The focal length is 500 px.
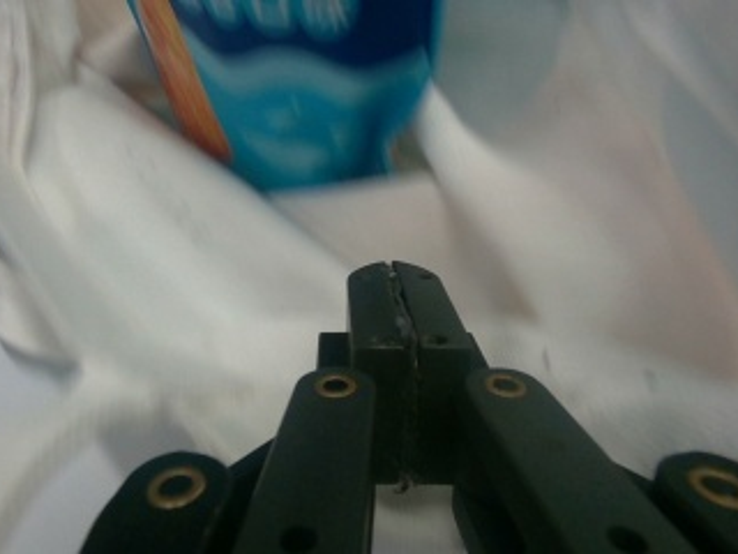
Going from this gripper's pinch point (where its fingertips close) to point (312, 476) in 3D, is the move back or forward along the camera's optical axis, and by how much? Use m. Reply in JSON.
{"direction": "back", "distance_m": 0.057}

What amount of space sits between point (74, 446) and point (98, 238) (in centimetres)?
7.1

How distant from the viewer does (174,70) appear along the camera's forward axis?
177 mm

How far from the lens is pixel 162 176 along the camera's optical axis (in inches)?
7.13

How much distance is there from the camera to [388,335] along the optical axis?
0.084 metres

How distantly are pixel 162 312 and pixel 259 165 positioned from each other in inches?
2.46

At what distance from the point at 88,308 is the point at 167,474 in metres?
0.135

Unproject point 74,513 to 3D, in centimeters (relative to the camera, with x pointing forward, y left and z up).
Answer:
(14.8, 9.0, -7.2)

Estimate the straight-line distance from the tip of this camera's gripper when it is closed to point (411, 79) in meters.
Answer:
0.080

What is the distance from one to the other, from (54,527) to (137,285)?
0.254 feet

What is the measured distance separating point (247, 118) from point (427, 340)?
0.116m

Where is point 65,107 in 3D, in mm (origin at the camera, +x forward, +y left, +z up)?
(204, 128, 71)

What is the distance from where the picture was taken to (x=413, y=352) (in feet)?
0.268

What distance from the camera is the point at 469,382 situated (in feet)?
0.239

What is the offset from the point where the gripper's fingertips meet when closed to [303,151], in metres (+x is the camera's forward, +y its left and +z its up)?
(0.058, 0.027, 0.049)

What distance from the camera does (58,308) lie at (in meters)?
0.170

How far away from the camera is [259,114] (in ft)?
0.531

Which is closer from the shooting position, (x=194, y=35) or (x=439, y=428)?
(x=439, y=428)

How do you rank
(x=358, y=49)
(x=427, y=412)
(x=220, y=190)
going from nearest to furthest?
(x=427, y=412), (x=358, y=49), (x=220, y=190)

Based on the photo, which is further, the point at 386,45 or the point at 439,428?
the point at 386,45

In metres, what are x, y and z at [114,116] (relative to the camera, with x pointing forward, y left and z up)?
(0.200, 0.105, 0.066)

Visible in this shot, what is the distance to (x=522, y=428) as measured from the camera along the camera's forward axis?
6.4cm

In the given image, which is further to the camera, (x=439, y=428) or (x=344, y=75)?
(x=344, y=75)

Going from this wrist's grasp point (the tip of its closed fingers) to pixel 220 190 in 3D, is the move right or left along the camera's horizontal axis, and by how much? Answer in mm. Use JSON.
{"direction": "left", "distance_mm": 57}

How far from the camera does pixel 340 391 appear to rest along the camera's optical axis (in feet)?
0.237

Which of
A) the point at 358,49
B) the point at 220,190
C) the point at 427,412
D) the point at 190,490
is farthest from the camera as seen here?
the point at 220,190

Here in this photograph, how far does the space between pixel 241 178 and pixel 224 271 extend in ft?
0.140
